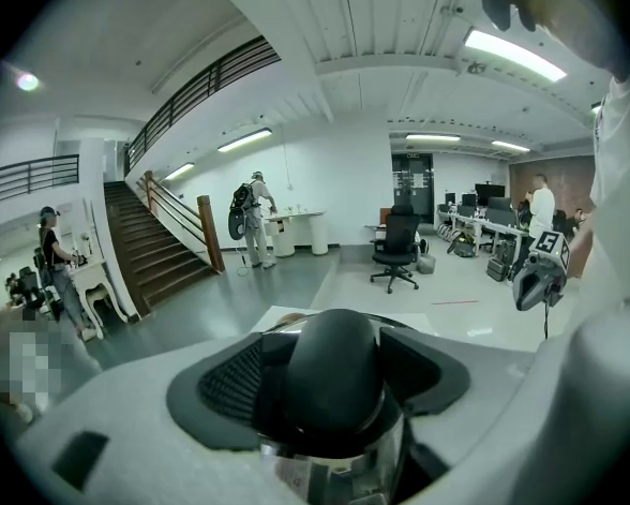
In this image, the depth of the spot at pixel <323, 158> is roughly 2.8 m.
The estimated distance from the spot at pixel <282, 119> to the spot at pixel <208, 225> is 2.4 m.
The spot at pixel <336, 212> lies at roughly 3.0 m from the camera.
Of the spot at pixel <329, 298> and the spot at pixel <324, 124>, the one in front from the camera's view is the spot at pixel <329, 298>.
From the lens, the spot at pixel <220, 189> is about 3.5 m away.
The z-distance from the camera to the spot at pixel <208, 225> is 2.3 m.
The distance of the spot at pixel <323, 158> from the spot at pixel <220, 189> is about 2.6 m.
